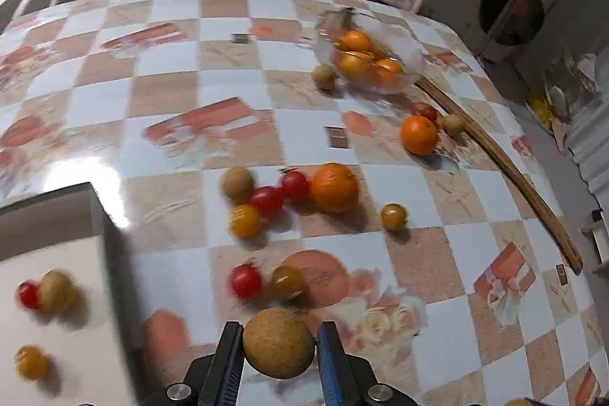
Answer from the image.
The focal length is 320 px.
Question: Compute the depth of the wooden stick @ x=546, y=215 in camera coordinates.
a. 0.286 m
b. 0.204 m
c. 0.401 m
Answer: a

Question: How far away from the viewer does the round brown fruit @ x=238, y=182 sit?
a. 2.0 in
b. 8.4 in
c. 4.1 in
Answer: b

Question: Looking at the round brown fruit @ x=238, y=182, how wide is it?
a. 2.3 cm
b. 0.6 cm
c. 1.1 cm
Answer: a

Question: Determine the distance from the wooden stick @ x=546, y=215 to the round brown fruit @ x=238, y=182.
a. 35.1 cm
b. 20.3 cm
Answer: a

